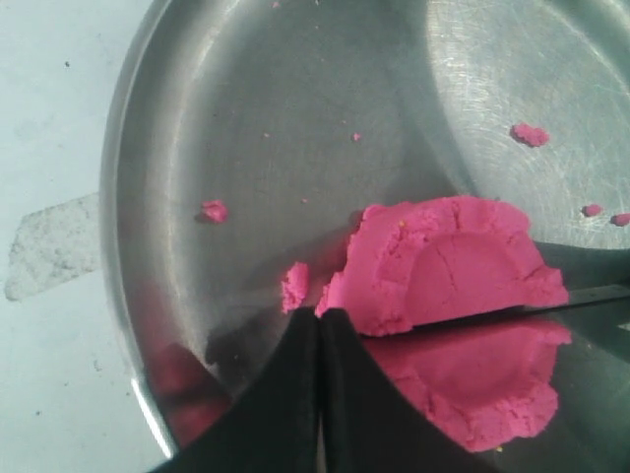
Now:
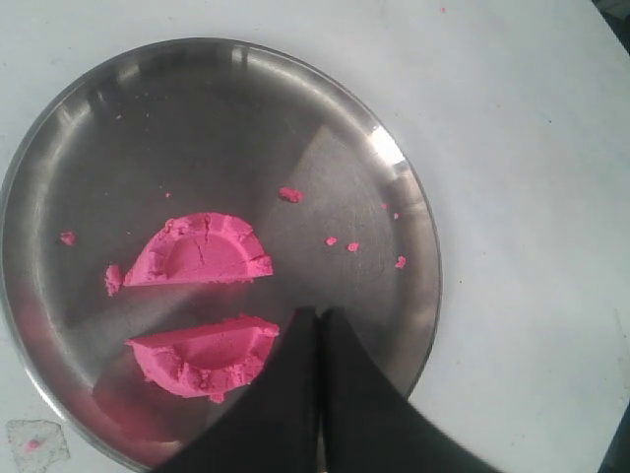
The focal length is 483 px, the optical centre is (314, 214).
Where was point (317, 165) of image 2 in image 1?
[562, 85]
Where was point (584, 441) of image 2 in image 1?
out of view
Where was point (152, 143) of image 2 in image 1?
[326, 50]
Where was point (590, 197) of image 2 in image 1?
out of view
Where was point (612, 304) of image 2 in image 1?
out of view
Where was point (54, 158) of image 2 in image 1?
[186, 73]
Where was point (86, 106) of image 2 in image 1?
out of view
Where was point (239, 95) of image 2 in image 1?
out of view
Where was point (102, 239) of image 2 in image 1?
[267, 213]
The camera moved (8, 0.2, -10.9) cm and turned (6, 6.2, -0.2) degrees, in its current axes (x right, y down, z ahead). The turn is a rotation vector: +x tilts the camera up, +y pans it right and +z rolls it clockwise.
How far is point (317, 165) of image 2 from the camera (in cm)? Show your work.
In image 1: (562, 85)
Lens distortion: small
Without the rotation = (562, 85) rotated by (-6, -6.2, 0.2) degrees = (495, 143)
Parallax in x = 495 - 317 = 178 px
Pixels from centre = 495 - 314 = 181 px
Depth = (focal length * move right - pixels from centre * move ahead) / parallax = (483 * 8 - 181 * (-10.9)) / 178 = (3864 - (-1972.9)) / 178 = 5836.9 / 178 = 32.8 cm
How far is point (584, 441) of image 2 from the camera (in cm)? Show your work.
In image 1: out of view, so can't triangulate
Estimated depth: about 36.2 cm
